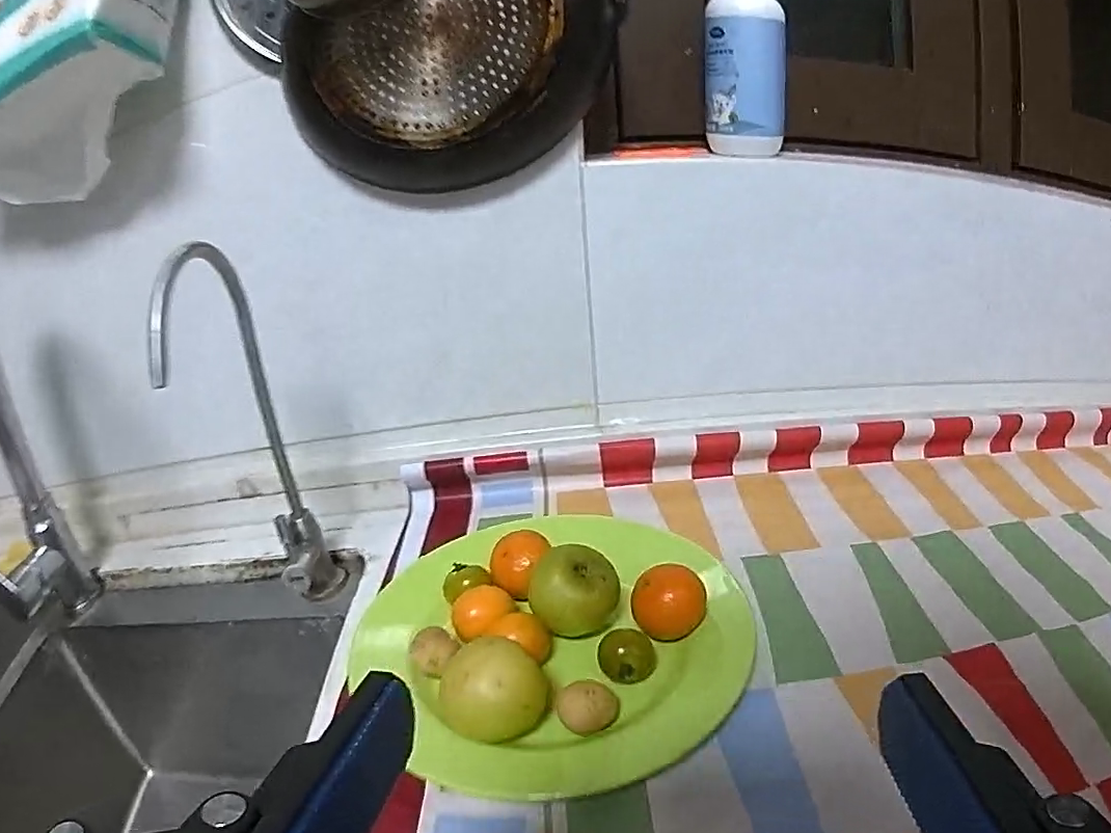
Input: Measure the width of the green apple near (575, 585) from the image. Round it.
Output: About 5 cm
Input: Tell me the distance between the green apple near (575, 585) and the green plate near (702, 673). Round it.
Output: About 8 cm
